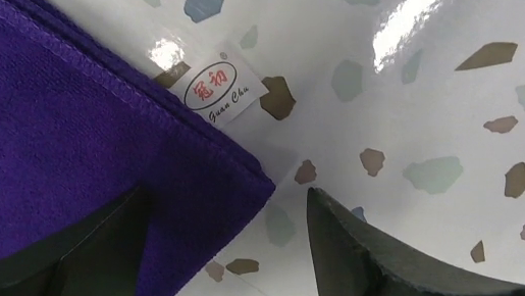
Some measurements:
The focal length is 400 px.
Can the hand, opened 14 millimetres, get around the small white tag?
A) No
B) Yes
A
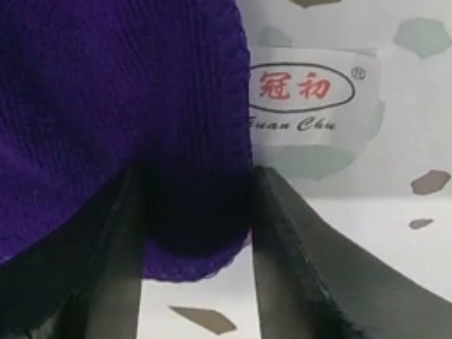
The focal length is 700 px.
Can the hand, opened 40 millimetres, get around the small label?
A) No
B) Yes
B
